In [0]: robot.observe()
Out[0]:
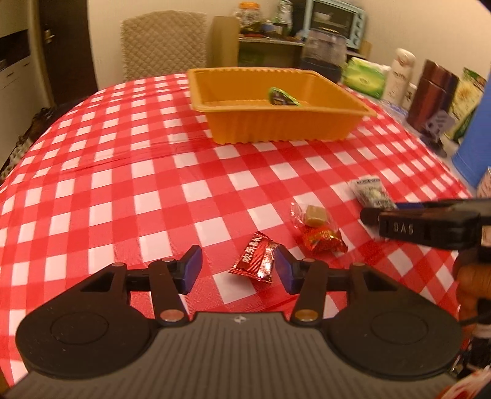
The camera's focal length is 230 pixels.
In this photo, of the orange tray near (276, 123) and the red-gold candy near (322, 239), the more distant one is the orange tray.
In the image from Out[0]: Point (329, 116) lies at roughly 28.8 cm from the camera.
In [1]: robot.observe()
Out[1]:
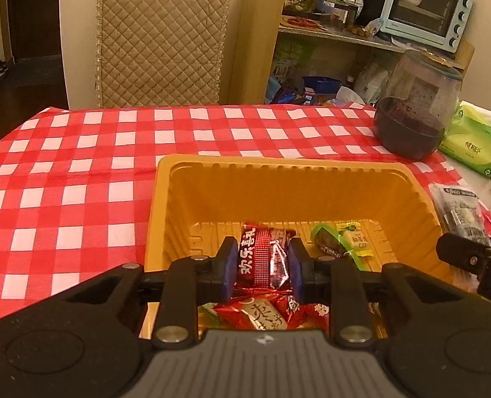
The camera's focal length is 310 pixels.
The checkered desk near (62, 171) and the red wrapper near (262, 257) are 30.4 cm apart.
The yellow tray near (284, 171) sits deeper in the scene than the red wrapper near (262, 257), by 16.0 cm.
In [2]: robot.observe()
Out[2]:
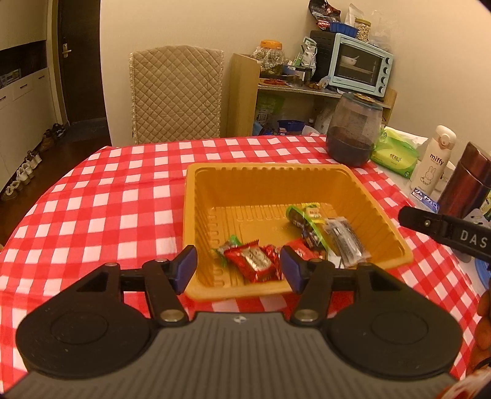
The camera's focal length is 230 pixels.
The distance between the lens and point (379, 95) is 109.6 cm.
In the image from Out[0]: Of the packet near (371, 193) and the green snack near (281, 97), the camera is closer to the packet.
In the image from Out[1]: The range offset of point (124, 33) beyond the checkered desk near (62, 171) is 48.7 cm.
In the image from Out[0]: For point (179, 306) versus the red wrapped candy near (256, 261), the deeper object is the red wrapped candy near (256, 261).
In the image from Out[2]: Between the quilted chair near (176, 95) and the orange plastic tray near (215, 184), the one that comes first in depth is the orange plastic tray.
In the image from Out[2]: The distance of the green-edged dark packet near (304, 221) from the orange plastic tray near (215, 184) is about 14.1 cm.
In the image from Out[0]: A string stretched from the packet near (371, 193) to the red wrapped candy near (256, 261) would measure 15.9 cm.
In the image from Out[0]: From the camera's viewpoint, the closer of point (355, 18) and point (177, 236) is point (177, 236).
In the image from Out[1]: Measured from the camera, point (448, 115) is 40.1 cm away.
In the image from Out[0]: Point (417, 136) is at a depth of 42.3 cm.
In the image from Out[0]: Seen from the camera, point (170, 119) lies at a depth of 35.3 cm.
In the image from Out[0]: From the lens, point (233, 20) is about 82.8 cm away.
